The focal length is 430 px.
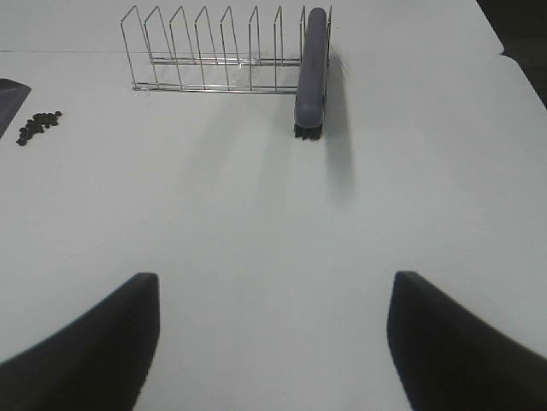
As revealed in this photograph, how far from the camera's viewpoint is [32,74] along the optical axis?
2.191ft

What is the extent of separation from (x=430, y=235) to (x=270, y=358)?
0.203 metres

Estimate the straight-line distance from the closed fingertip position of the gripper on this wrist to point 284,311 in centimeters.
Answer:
27.2

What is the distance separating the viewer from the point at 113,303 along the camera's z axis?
96 mm

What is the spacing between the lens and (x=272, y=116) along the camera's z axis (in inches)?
23.30

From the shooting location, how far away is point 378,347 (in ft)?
1.171

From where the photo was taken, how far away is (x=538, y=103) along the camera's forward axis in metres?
0.588

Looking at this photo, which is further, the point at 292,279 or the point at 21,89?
the point at 21,89

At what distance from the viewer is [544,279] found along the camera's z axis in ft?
1.302

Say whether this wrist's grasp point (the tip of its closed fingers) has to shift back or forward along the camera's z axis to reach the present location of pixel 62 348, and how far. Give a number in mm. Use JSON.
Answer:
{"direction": "back", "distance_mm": 42}

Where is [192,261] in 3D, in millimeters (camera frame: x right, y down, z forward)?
(-79, 69, 420)

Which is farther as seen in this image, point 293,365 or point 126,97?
point 126,97

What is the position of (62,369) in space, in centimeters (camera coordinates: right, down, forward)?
(-3.5, 3.0, 7.1)

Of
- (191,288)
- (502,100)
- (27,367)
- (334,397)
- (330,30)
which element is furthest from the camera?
(330,30)

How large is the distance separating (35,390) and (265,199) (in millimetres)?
413

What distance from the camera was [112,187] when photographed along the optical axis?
49.5 cm

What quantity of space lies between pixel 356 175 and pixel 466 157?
13.6cm

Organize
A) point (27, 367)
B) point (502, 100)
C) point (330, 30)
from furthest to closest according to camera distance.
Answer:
point (330, 30)
point (502, 100)
point (27, 367)

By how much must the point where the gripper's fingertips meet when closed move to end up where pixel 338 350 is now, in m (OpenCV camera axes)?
(0.053, 0.101, 0.235)

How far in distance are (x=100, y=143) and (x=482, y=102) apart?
1.688 feet

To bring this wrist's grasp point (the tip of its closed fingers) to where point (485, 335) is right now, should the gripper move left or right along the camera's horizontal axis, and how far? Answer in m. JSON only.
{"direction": "right", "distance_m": 0.042}

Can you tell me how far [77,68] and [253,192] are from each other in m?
0.394

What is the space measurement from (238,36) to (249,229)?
0.436 meters

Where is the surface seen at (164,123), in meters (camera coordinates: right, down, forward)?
(-0.148, -0.091, 0.582)

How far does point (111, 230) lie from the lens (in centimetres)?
44.9

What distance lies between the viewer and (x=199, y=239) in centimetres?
43.9

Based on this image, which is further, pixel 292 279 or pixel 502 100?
pixel 502 100
